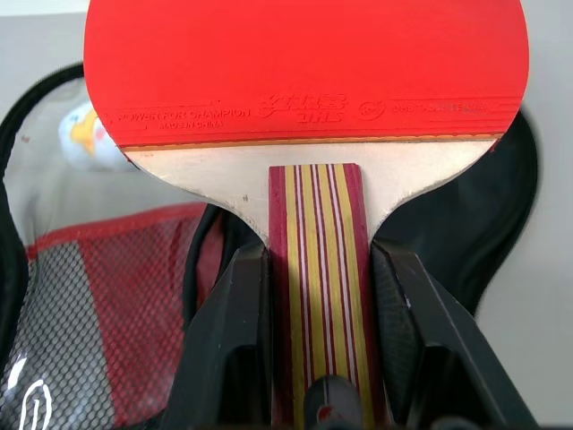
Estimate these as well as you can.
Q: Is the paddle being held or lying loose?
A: Held by its handle
Q: Between the surface at (410, 407) and the surface at (177, 264), what's the distance? (Unit: centimetres) A rough figure will do.
A: 16
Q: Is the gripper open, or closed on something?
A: Closed on the paddle handle
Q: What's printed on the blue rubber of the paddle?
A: The rubber is red, not blue; it has raised lettering
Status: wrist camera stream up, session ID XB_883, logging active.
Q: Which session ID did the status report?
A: XB_883
